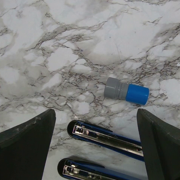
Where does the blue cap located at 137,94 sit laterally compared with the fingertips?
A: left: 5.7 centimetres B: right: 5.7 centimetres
B
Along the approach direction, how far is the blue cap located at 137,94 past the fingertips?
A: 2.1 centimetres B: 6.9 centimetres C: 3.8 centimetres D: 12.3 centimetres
B
